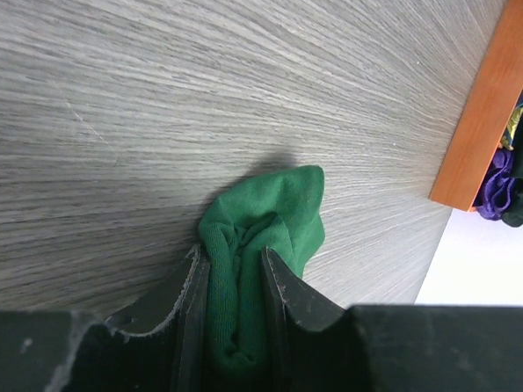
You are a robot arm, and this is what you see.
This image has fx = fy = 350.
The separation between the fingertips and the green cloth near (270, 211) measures 1.2 inches.
